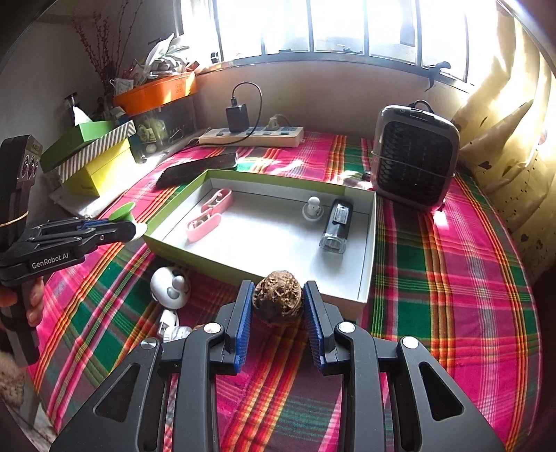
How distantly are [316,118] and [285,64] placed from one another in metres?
0.177

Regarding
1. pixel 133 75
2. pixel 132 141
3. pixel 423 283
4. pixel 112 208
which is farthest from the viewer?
pixel 132 141

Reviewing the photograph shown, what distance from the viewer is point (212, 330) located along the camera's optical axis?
7.6 centimetres

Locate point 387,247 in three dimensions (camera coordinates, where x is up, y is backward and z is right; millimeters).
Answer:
(-16, -216, 125)

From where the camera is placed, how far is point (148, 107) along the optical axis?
1.421ft

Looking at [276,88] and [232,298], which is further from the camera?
[276,88]

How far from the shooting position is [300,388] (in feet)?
0.419

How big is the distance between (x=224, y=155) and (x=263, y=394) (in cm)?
39.7

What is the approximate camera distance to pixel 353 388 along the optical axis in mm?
48

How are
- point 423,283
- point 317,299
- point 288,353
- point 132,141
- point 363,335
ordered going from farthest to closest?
1. point 132,141
2. point 423,283
3. point 288,353
4. point 317,299
5. point 363,335

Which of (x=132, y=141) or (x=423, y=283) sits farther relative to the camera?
(x=132, y=141)

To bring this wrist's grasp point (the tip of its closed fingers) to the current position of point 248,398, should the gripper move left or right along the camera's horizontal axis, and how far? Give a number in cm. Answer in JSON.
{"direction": "left", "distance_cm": 2.2}

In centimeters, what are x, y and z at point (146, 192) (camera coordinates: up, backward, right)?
(7.9, -35.5, -25.2)

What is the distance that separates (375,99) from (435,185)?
33.8cm

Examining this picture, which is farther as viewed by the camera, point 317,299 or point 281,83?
point 281,83

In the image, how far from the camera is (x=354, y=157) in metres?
0.385

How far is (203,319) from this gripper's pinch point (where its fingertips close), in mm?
91

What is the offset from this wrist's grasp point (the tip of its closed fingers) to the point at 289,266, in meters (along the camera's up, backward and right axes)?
(0.004, -0.080, 0.012)

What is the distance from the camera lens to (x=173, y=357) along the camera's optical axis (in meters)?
0.065

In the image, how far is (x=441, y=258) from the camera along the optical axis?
0.194 metres

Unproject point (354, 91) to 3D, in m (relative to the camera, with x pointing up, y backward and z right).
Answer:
(0.352, -0.421, 0.195)

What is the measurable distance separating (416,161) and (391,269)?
0.457 feet

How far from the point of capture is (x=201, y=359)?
60 millimetres

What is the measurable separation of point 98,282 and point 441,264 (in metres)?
0.429

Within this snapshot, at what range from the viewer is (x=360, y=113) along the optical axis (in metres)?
0.452

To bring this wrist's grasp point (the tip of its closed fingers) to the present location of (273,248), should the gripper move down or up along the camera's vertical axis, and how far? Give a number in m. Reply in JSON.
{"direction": "up", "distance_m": 0.020}

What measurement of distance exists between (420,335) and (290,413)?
12.6 centimetres
